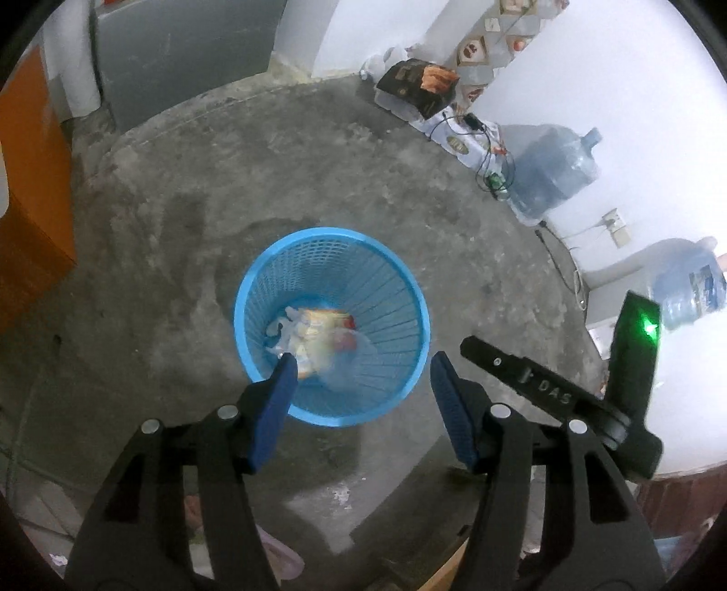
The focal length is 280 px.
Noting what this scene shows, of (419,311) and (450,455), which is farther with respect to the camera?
(450,455)

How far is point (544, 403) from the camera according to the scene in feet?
0.415

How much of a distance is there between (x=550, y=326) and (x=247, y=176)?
105.0 centimetres

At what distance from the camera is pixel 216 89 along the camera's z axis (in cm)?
62.4

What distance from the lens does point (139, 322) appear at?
15.81 inches

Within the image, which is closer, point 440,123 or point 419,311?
point 419,311

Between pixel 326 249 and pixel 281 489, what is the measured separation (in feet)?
1.454

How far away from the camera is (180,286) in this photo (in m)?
0.456

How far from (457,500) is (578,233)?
3.835ft

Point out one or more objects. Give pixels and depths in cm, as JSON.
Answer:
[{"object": "concrete floor", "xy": [181, 204], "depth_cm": 49.9}]

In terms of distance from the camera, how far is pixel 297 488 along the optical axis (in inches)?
16.58

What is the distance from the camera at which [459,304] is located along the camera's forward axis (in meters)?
0.692

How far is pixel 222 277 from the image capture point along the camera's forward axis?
0.495 meters

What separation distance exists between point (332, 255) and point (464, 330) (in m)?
0.429

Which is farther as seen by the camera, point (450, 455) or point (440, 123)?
point (440, 123)

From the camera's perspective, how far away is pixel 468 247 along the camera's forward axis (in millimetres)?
774

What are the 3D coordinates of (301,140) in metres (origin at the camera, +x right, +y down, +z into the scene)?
(-0.177, -0.408, 0.673)

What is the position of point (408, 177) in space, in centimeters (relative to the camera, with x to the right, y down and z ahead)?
(12.6, -33.1, 77.4)
